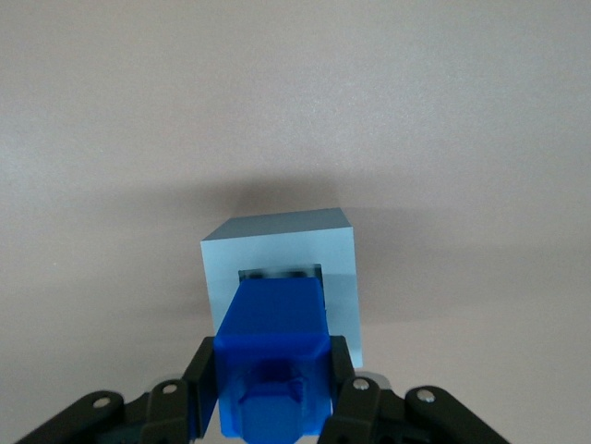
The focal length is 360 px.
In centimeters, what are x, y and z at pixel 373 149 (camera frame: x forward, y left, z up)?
(27.4, -5.7, 5.6)

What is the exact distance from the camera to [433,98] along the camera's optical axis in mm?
266

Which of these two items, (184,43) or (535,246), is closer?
(184,43)

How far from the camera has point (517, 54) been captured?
0.259m

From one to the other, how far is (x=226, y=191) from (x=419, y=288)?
0.176m

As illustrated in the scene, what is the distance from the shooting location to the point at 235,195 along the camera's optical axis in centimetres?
28.4

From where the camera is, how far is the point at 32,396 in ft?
1.056

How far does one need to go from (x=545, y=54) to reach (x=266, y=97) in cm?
20.8

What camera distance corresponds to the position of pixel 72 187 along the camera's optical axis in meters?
0.285

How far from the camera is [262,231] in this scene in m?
0.221

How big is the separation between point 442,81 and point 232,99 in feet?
0.520

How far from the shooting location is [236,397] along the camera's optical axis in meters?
0.141

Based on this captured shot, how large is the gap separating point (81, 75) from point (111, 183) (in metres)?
0.084

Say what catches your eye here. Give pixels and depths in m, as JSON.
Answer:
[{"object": "small bright blue plastic block", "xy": [274, 344], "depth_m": 0.141}]

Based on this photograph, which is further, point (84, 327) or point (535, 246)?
point (84, 327)

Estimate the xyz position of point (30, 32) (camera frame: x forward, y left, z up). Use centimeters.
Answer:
(26.3, 20.0, 14.1)

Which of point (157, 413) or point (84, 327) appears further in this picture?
point (84, 327)

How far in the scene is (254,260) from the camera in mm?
212
